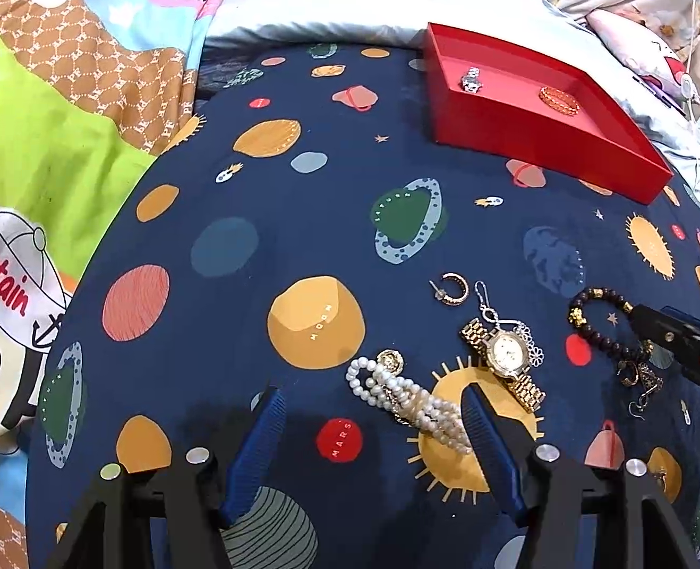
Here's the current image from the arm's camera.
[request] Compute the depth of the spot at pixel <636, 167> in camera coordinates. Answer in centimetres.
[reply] 19 centimetres or so.
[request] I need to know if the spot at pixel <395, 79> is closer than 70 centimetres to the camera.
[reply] Yes
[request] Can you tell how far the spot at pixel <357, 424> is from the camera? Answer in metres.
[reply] Estimated at 0.13 metres.
